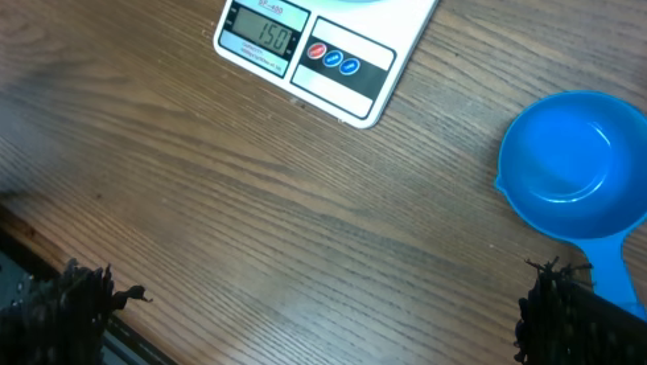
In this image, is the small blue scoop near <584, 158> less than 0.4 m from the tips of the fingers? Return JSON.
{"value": true}
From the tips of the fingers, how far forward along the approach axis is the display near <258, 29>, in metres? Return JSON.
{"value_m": 0.276}
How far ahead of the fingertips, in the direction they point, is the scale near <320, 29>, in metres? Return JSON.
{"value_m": 0.257}
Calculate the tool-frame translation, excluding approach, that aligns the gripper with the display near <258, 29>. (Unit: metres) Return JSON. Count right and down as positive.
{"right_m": -0.054, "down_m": -0.006}
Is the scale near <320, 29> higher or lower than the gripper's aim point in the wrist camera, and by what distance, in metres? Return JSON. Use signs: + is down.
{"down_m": -0.009}
